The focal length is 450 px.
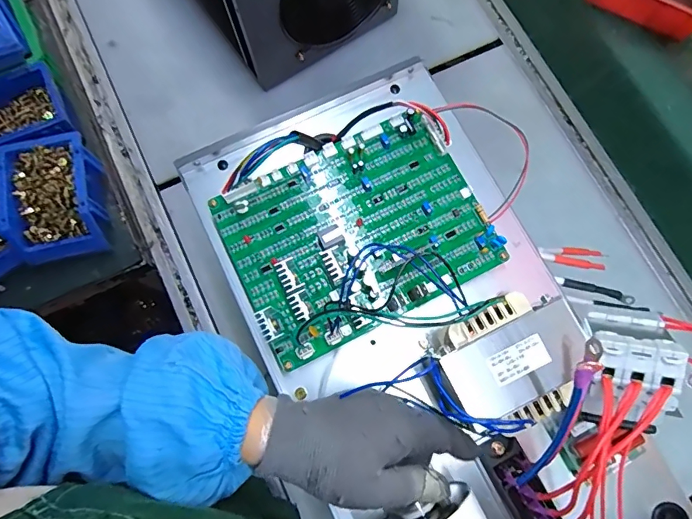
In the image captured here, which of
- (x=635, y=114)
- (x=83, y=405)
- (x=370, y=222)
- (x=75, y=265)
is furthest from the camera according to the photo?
(x=635, y=114)

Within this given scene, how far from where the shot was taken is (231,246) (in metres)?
0.39

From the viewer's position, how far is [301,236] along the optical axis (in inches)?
15.25

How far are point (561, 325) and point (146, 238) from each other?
0.56 metres

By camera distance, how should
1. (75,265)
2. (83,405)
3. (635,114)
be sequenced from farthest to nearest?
(635,114) > (75,265) > (83,405)

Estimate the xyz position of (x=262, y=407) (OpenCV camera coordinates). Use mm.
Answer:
(-57, 102, 313)

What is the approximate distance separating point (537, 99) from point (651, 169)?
20.5cm

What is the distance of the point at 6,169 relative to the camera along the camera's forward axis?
0.59 metres

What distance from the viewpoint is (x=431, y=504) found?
0.31 metres

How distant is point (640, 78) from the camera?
72.1 cm

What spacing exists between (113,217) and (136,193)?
0.05 metres

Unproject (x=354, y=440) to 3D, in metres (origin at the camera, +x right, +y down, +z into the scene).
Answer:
(0.006, 0.119, 0.298)

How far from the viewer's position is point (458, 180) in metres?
0.39

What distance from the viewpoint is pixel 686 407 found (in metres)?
0.57

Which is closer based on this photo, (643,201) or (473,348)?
(473,348)

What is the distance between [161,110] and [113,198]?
16.2 centimetres

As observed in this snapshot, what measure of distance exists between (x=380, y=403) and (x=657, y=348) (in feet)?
0.62

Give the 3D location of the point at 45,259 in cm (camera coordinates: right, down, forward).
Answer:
(-38.8, 0.0, 60.5)

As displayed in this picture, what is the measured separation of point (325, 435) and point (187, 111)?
0.58m

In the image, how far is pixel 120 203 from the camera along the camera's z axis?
660 mm

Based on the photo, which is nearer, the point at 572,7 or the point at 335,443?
the point at 335,443

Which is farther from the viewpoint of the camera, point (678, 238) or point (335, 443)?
point (678, 238)

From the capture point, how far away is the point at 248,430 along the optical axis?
0.29 metres
